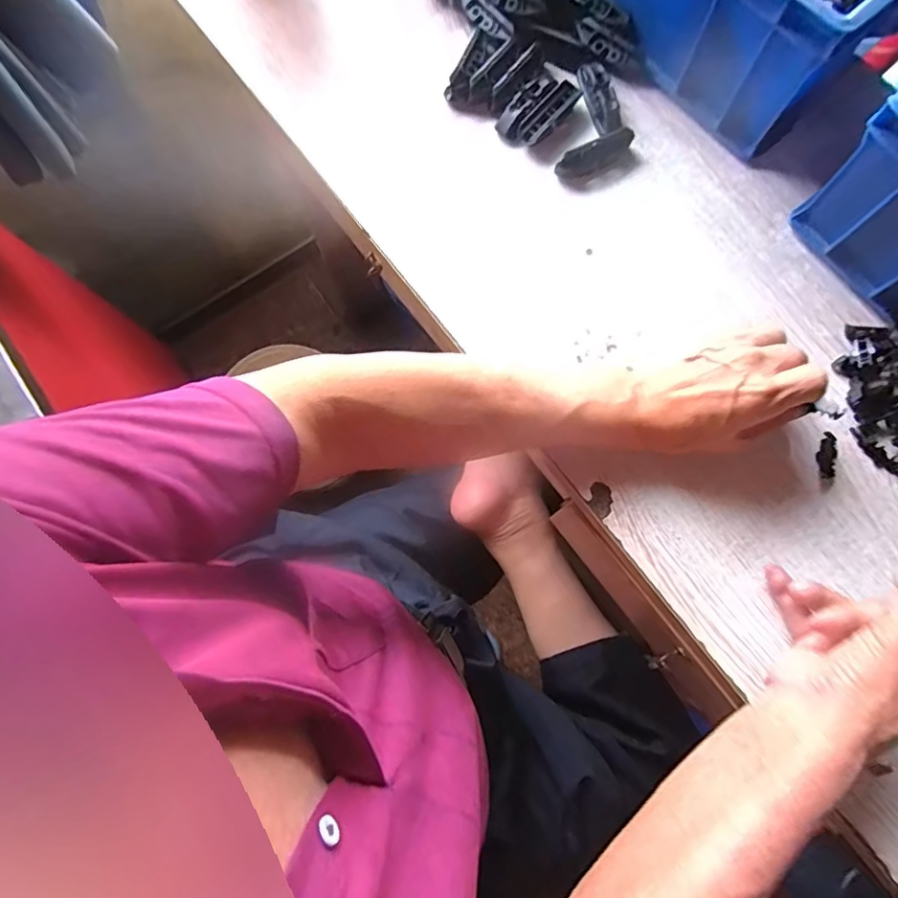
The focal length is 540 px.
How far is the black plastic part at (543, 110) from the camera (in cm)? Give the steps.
Edges: (504, 142), (567, 79)
True size ≈ 7.7 cm
Apparent size = sqrt((567 - 504)^2 + (142 - 79)^2) = 89 px
Distance from the camera = focal length * true size / apparent size = 540 * 7.7 / 89 = 46.7 cm
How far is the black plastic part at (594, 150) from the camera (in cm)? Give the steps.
Edges: (554, 172), (634, 135)
True size ≈ 7.5 cm
Apparent size = sqrt((634 - 554)^2 + (172 - 135)^2) = 88 px
Distance from the camera = focal length * true size / apparent size = 540 * 7.5 / 88 = 46.0 cm
